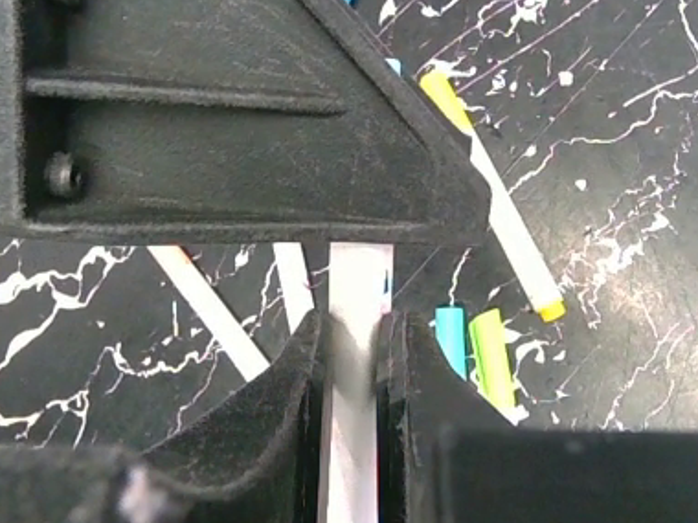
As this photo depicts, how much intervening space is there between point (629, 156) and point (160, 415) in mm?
250

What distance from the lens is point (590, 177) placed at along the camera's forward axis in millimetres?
309

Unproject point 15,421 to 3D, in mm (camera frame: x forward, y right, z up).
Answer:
(382, -169, -81)

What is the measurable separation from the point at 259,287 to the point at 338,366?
212mm

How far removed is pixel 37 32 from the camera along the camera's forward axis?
0.108 metres

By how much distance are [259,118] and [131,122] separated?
21mm

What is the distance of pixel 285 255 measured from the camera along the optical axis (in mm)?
339

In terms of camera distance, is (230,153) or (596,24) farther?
(596,24)

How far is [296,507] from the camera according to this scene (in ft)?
0.224

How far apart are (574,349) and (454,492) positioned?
285 mm

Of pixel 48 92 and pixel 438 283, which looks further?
pixel 438 283

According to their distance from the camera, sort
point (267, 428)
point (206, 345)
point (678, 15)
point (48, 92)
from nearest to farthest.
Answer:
point (267, 428)
point (48, 92)
point (678, 15)
point (206, 345)

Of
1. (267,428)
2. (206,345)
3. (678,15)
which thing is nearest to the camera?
(267,428)

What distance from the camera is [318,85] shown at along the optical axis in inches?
4.81

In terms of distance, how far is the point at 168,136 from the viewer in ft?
0.406

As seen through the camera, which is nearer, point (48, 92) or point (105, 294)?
point (48, 92)

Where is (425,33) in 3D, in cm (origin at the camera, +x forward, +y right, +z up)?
(33.4, 3.6, 10.7)

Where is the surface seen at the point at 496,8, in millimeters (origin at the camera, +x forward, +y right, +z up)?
(325, 68, 117)

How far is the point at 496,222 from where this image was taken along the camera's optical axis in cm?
31.3

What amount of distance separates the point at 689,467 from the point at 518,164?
295 millimetres

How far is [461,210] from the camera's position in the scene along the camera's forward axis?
13.2 cm

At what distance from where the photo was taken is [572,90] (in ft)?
1.027

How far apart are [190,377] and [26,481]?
0.330 metres
